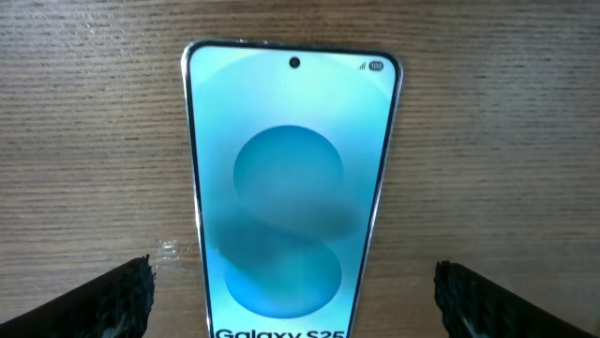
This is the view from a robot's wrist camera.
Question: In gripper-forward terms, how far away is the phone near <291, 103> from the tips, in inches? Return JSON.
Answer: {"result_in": 1.3}

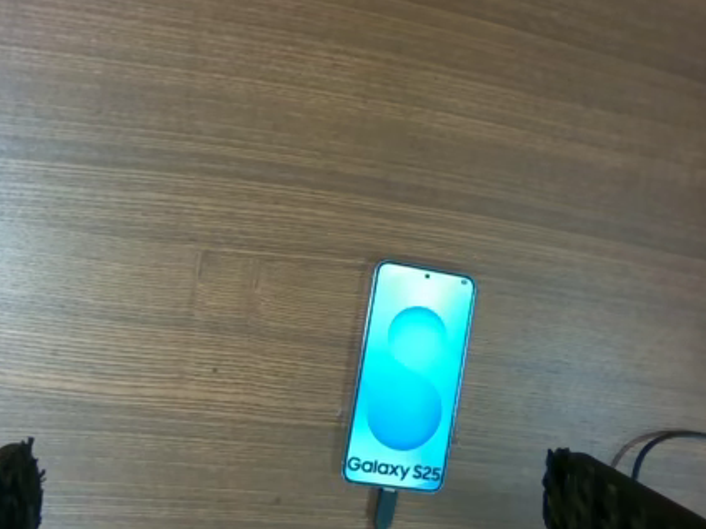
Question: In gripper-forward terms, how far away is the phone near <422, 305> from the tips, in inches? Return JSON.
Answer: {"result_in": 9.6}

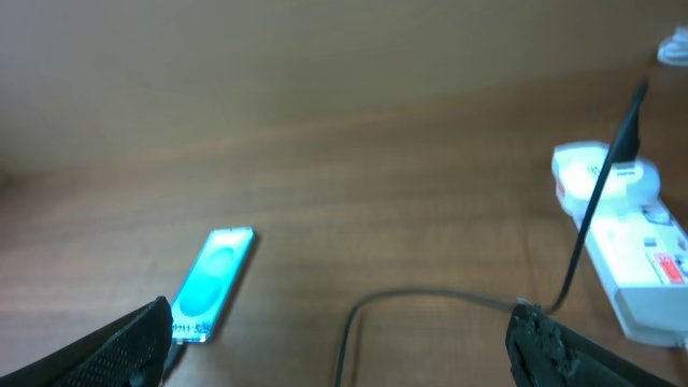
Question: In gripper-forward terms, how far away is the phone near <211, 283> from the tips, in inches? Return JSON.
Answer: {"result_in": 9.5}

